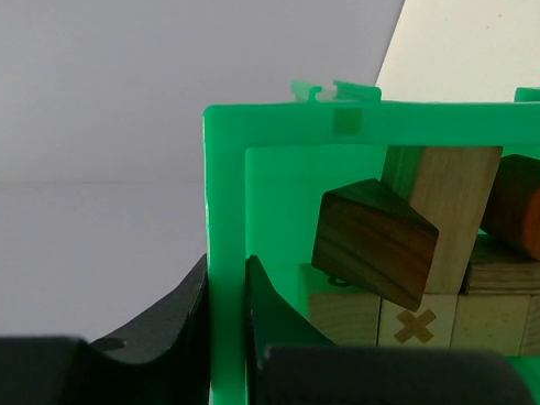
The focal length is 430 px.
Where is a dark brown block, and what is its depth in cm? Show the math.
Pixel: (375, 243)
Endpoints: (320, 213), (431, 262)
Size in the image = sqrt((431 - 320)**2 + (262 - 213)**2) = 121 px
Actual size ~ 4.4 cm
Depth = focal length * actual size / size in the image = 430 * 4.4 / 121 = 15.6 cm
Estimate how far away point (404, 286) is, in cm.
15.7
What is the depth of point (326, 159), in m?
0.201
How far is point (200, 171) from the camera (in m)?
0.760
